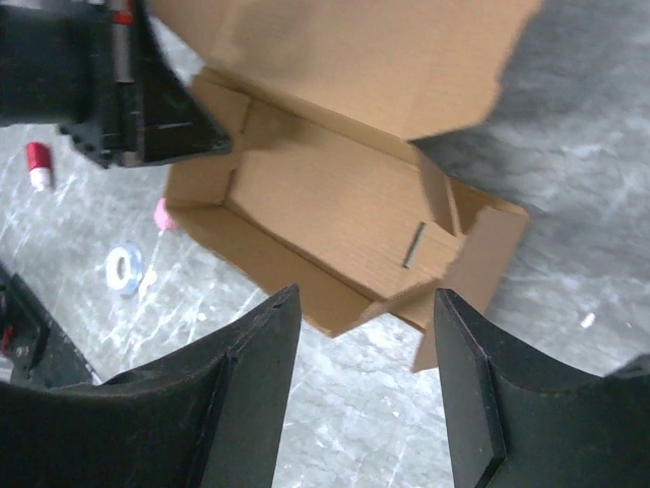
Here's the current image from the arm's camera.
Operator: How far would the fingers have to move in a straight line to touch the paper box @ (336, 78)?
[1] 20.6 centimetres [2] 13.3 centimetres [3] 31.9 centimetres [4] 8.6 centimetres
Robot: 2
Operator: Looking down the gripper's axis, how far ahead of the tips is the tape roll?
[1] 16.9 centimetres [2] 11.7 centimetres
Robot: 1
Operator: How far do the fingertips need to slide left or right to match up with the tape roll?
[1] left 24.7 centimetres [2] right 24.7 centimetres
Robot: 1
